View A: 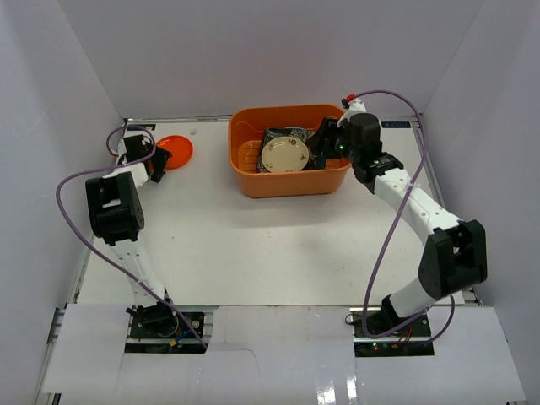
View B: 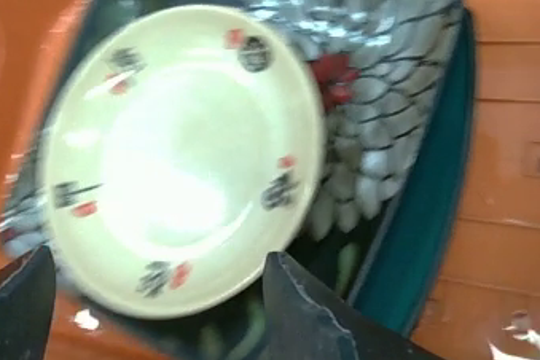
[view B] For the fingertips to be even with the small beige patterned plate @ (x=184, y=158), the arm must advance 12.7 cm.
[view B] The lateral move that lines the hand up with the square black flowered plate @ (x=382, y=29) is 9.1 cm to the right.
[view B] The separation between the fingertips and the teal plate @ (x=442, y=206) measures 14.6 cm.
